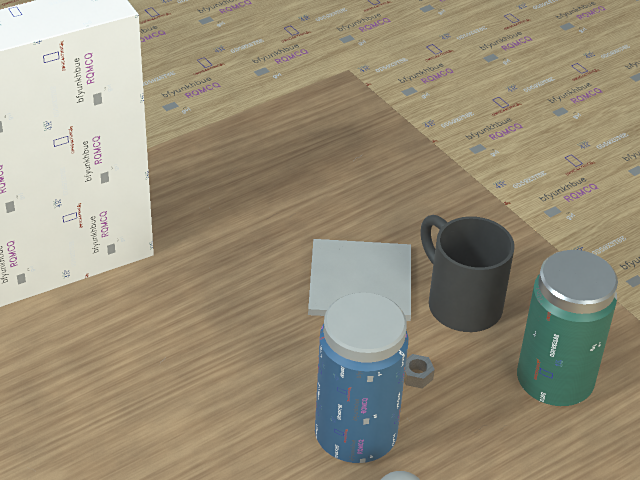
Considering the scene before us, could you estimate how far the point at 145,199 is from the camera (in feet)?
4.180

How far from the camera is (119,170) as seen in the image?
4.055 feet

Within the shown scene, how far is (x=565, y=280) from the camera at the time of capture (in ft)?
3.723

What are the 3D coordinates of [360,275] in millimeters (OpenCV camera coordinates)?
(38, 33, 1306)

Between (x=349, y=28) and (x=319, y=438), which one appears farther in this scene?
(x=349, y=28)

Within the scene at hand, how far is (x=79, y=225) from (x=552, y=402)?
17.59 inches

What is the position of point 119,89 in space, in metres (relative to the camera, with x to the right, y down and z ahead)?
(-0.169, -0.127, 1.178)

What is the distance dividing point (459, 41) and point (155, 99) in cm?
59.6

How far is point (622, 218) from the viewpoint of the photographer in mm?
2299

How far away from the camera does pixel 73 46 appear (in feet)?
3.697

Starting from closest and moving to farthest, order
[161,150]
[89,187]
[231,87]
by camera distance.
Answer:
[89,187]
[161,150]
[231,87]

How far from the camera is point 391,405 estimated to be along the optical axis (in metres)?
1.113

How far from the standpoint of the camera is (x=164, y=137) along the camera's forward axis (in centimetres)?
240.8

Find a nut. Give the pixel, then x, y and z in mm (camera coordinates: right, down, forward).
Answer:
[418, 377], at (85, 119, 1209)

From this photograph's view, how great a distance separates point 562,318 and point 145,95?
1.488 metres

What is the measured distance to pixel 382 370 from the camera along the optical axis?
107.4 cm

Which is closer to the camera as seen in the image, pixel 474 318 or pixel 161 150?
pixel 474 318

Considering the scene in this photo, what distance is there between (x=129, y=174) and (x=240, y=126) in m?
0.252
